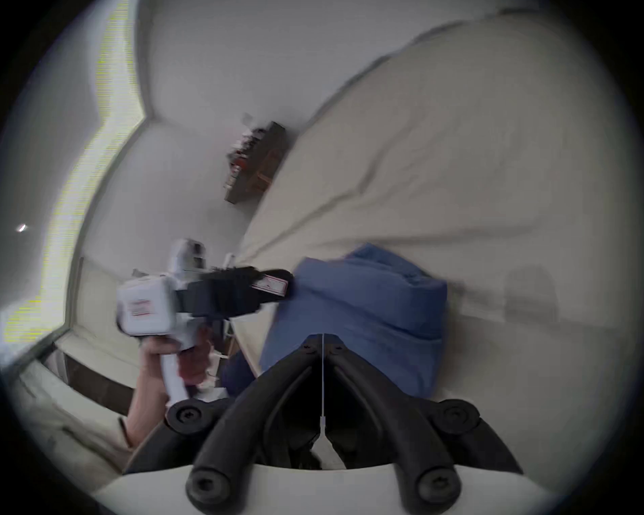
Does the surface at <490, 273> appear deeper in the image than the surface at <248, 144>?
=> no
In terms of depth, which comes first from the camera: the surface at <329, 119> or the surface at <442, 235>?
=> surface at <442, 235>
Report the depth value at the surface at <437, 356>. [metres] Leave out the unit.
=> 0.127
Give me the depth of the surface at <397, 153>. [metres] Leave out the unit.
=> 0.284
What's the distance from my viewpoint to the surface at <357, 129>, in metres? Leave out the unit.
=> 0.460
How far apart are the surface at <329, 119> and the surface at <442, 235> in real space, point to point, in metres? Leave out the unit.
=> 0.904
